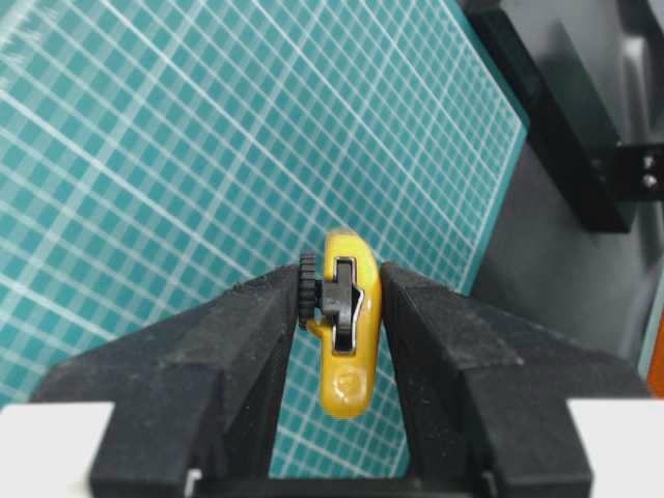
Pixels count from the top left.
Q1. Which of the surface at 95,75 or the cutter at 348,312 is the shorter distance from the camera?
A1. Closer: the cutter at 348,312

Q2. Which of the surface at 64,348 or the surface at 492,146 is the shorter distance from the camera?
A2. Closer: the surface at 64,348

Q3. Which of the surface at 536,118 or the surface at 17,367 is the shorter distance from the camera?
A3. Closer: the surface at 17,367

Q4. So how far away from us is the surface at 213,58 in this picture?
A4. It's roughly 0.264 metres from the lens.

Q5. how far away is the surface at 192,264 from the camera in this shot
A5. Its depth is about 0.262 metres.

